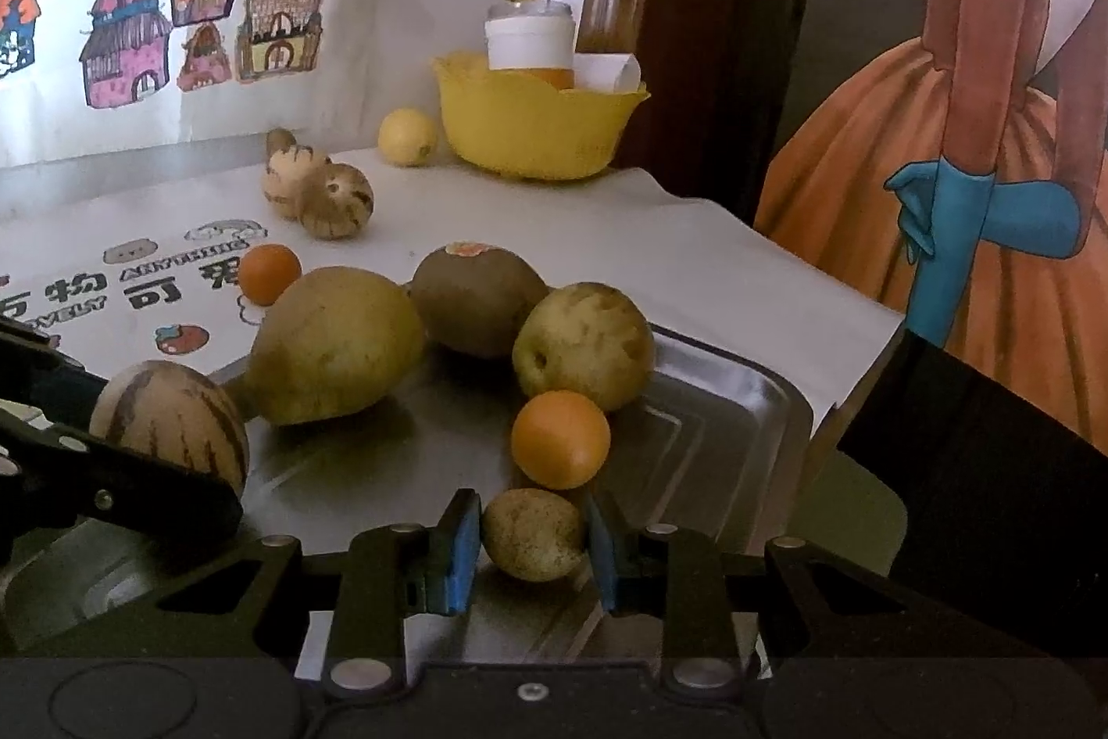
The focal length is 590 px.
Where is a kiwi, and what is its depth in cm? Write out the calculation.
Location: (477, 293)
Endpoints: (443, 344), (502, 248)
Size in the image = sqrt((502 - 443)**2 + (344 - 248)**2) = 113 px
Real size ~ 4.8 cm
Depth = focal length * real size / size in the image = 590 * 4.8 / 113 = 25.1 cm
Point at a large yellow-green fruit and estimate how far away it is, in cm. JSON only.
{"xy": [333, 346], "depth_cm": 18.4}
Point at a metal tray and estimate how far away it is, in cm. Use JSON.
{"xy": [706, 452], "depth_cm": 22.6}
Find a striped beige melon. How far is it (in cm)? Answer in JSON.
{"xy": [159, 410], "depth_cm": 12.6}
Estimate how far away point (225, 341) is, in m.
0.246
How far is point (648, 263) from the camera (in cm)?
39.9
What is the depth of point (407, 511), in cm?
18.2
